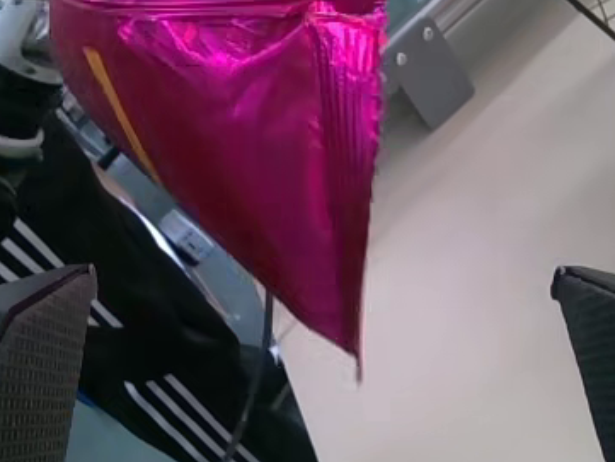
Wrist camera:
deeper of the point at [11, 33] and the point at [544, 149] = point at [544, 149]
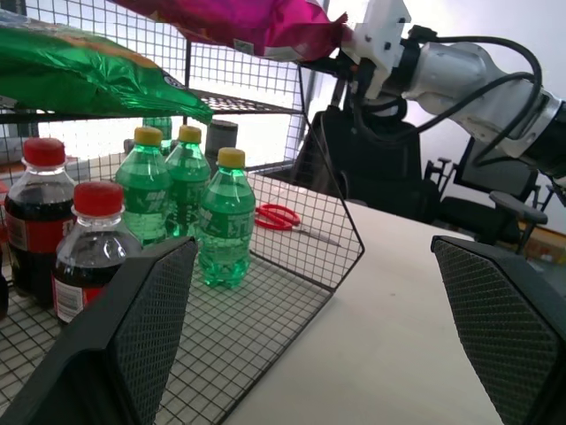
deeper of the point at [236, 29] and the point at [148, 156] = point at [148, 156]
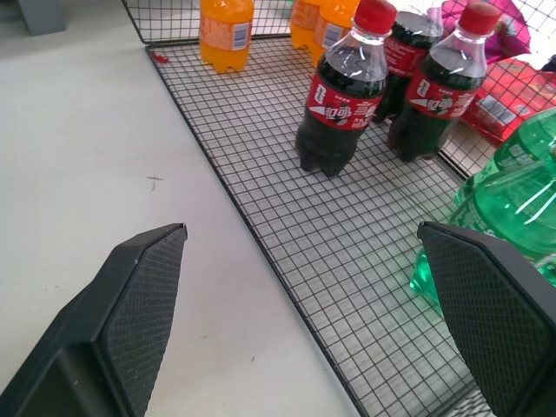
deeper of the point at [100, 195] and the point at [466, 221] = point at [100, 195]
